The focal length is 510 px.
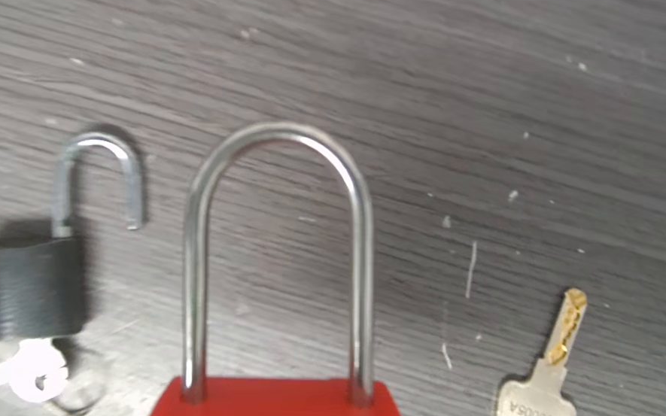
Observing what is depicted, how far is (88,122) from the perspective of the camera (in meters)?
0.151

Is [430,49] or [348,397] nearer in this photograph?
[348,397]

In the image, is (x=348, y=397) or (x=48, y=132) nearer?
(x=348, y=397)

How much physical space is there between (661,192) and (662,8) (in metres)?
0.052

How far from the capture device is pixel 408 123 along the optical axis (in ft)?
0.524

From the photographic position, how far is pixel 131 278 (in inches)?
6.15

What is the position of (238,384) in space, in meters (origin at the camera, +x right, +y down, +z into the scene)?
(-0.017, 0.028, 0.085)

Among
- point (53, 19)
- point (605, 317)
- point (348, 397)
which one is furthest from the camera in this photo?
point (605, 317)

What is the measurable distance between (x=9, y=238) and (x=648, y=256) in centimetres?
20.0

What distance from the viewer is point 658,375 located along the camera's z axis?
17.2 cm

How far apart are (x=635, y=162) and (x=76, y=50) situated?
6.93 inches

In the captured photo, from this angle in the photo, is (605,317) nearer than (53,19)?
No

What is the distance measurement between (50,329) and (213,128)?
7.5 centimetres

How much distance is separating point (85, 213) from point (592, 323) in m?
0.163

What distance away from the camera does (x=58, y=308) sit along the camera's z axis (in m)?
0.144

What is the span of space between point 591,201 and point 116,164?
148 mm

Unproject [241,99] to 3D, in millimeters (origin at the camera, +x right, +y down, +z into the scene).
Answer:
(-30, -32, 155)

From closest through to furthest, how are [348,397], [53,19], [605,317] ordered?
[348,397], [53,19], [605,317]

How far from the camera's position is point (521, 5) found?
0.524 ft

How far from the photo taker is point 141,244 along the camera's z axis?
15.6 centimetres

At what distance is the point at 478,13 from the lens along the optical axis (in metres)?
0.159

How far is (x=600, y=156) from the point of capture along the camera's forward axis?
6.51 inches

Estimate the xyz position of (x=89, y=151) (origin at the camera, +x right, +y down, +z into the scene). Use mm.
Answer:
(-78, -17, 152)
